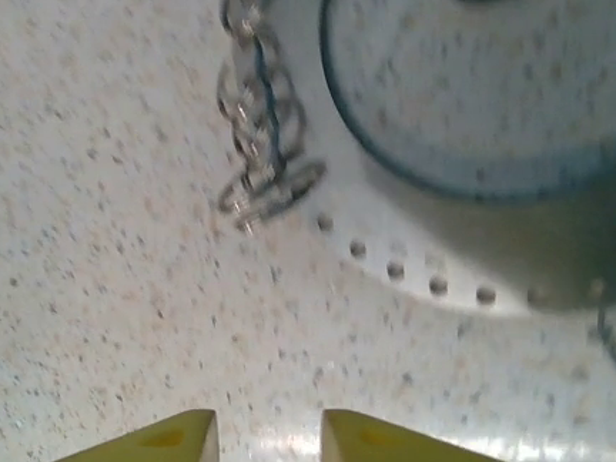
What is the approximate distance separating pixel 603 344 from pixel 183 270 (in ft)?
0.388

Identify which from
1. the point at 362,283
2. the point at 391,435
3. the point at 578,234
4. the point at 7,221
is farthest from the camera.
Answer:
the point at 7,221

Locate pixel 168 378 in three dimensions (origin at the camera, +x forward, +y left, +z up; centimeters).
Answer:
(18.8, 4.8, -5.1)

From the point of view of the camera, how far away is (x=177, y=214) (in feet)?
0.582

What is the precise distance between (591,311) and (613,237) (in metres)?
0.018

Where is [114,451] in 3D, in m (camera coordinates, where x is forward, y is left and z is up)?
(0.074, 0.026, -0.030)

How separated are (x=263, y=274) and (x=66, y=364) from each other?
9.9 cm

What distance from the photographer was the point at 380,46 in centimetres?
14.3

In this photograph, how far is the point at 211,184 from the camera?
0.559ft

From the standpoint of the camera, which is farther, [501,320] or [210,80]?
[210,80]

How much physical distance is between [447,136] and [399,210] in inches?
0.86

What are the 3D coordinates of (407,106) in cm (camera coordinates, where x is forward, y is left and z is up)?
(14.2, -2.5, 3.1)

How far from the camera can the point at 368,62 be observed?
0.145 m

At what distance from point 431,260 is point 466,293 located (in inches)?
0.46

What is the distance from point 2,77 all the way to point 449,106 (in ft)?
0.550

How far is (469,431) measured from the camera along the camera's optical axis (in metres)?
0.146

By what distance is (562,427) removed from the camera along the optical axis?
0.137m

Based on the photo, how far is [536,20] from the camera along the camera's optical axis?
0.128 m

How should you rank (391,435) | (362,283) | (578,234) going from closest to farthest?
(391,435) → (578,234) → (362,283)

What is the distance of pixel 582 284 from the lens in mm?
131

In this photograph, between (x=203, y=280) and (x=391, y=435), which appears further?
(x=203, y=280)

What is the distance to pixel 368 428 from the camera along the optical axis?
0.273 feet
